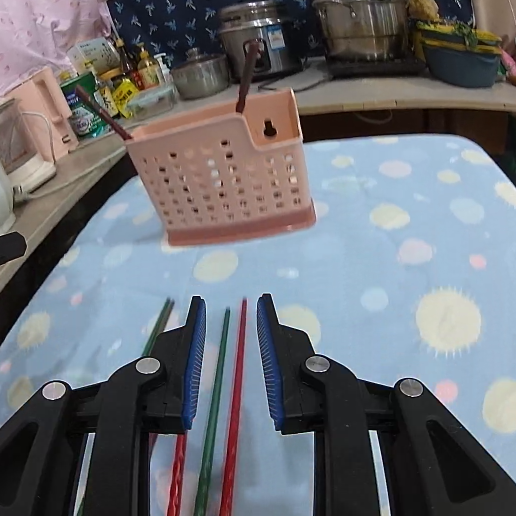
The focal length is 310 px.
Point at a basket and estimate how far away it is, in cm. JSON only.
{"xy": [221, 174], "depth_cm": 31.9}
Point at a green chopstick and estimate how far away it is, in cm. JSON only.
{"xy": [207, 445], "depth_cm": 18.5}
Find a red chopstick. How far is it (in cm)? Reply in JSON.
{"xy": [229, 463], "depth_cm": 17.0}
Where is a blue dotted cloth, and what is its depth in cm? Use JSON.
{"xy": [427, 272], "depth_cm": 24.7}
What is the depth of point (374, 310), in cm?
23.8
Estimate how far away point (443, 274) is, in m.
0.24
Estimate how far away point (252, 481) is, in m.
0.16
